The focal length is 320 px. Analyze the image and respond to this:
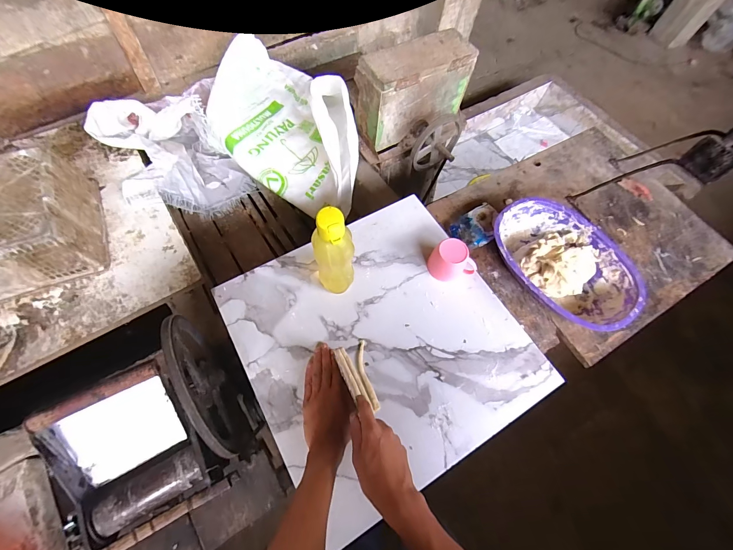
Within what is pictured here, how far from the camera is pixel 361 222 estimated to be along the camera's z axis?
0.739m

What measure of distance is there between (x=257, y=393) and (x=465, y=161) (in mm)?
1883

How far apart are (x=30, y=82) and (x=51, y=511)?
1207mm

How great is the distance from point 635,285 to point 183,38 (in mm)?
1575

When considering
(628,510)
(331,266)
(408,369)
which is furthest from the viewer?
(628,510)

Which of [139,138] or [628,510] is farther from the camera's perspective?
[628,510]

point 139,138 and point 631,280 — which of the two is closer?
point 631,280

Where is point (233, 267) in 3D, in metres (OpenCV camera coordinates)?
(-0.445, -0.024, 1.083)

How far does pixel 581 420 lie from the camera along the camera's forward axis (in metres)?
1.429

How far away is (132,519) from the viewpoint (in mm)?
476

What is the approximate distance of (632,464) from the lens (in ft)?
4.929

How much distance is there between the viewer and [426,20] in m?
1.623

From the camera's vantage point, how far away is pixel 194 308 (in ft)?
2.846

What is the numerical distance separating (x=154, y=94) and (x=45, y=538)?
53.22 inches

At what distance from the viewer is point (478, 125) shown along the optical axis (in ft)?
6.523

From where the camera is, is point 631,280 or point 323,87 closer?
point 631,280

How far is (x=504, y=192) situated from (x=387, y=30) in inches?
51.83

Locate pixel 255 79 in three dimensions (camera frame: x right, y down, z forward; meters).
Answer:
(-0.394, -0.697, 1.153)

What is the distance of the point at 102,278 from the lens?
0.856 meters

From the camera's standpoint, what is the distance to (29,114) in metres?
1.062

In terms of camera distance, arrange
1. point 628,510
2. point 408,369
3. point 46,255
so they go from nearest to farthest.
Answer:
1. point 408,369
2. point 46,255
3. point 628,510

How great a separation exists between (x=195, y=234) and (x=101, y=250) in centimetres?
29.3

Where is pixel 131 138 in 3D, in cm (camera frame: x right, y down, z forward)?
(-70.3, -40.6, 96.7)
